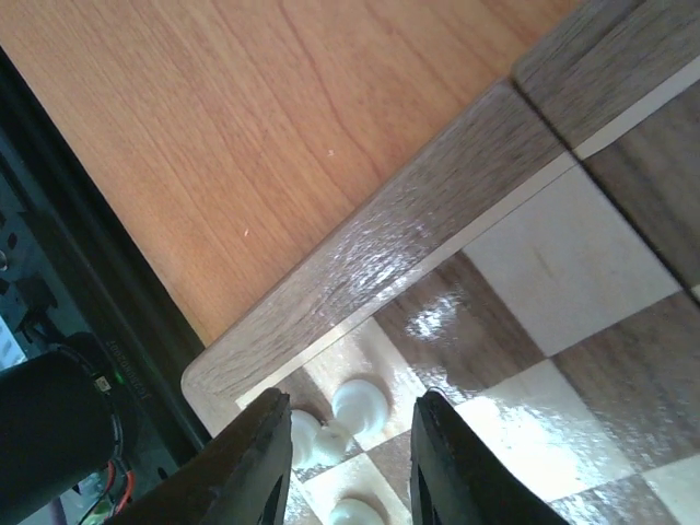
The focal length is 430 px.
Is the separation between the white pawn seen at (361,405) and the tool tip below 0.01 m? (yes/no)
no
